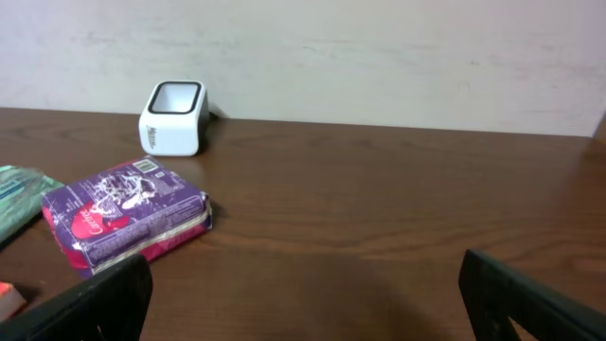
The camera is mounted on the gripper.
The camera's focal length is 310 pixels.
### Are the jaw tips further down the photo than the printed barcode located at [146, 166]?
yes

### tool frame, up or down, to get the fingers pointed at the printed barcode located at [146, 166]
down

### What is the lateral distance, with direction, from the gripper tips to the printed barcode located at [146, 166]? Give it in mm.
left 178

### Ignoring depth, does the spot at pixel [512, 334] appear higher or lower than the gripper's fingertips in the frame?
lower

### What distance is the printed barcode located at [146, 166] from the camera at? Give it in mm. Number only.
351

